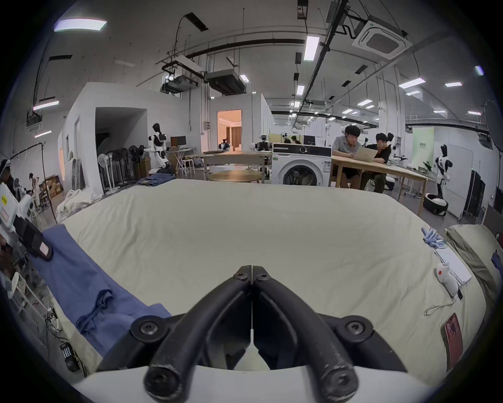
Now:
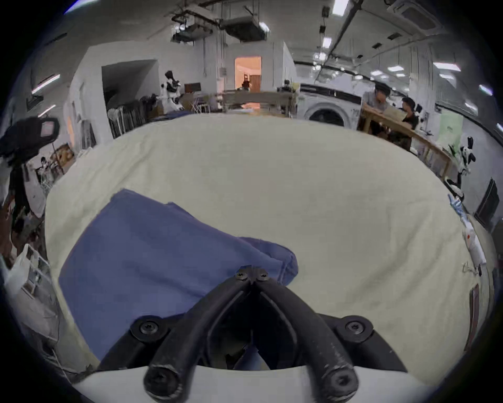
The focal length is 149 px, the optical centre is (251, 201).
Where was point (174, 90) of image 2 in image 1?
[160, 144]
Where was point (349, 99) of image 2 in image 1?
[319, 153]
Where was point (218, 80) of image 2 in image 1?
[202, 134]
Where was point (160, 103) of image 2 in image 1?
[148, 155]
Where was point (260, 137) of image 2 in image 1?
[229, 222]
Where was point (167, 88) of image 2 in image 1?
[154, 141]
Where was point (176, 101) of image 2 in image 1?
[162, 155]
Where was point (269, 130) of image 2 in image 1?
[239, 210]
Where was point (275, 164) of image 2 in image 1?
[236, 260]
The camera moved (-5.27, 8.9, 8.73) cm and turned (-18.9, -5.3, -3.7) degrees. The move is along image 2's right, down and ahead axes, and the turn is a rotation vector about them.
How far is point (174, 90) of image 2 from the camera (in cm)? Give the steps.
Same point in image 1: (160, 144)
Lens distortion: too large to triangulate
Depth by eye ≈ 258.3 cm
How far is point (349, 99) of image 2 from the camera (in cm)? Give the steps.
Same point in image 1: (319, 153)
Lens distortion: too large to triangulate
Depth by eye ≈ 89.1 cm
